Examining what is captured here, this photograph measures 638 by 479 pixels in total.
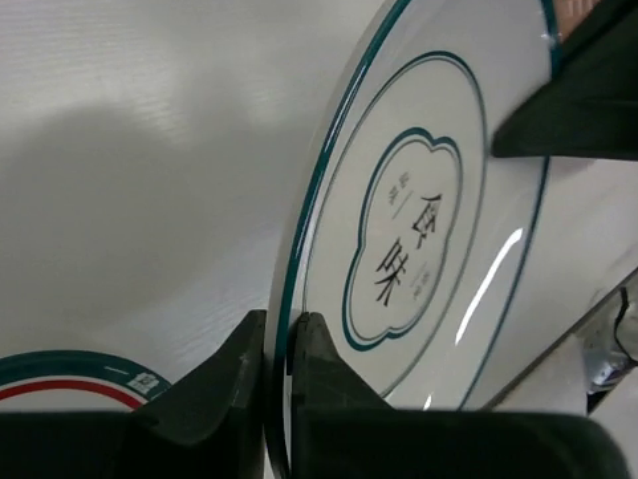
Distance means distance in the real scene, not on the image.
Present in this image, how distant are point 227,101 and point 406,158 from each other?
0.553ft

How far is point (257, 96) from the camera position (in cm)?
33.1

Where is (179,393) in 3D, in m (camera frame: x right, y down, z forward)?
(-0.024, 0.026, 0.086)

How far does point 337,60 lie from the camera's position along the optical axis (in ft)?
1.210

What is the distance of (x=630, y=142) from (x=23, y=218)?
0.278 meters

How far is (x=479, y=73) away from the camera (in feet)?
0.633

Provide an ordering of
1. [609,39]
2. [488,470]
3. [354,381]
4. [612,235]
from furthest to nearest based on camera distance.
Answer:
[612,235]
[609,39]
[354,381]
[488,470]

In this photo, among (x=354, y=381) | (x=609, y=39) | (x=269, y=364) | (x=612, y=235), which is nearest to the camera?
(x=354, y=381)

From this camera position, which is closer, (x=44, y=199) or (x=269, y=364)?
(x=269, y=364)

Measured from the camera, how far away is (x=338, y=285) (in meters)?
0.173

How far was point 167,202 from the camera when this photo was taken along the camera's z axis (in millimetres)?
297

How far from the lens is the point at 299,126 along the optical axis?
35.1 centimetres

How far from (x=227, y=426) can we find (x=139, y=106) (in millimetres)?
253

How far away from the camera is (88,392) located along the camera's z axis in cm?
27.0

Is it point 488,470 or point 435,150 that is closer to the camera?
point 488,470

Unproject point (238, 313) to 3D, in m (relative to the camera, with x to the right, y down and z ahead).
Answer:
(-0.052, 0.048, 0.328)

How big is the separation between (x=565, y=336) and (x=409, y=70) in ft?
1.706

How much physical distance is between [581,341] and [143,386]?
20.28 inches

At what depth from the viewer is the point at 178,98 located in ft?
0.981

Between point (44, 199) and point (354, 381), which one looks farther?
point (44, 199)

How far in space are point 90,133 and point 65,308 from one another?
9.3 centimetres

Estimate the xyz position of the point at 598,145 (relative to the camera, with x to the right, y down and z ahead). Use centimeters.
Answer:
(11.6, -3.9, 22.0)

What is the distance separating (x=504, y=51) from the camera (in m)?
0.195
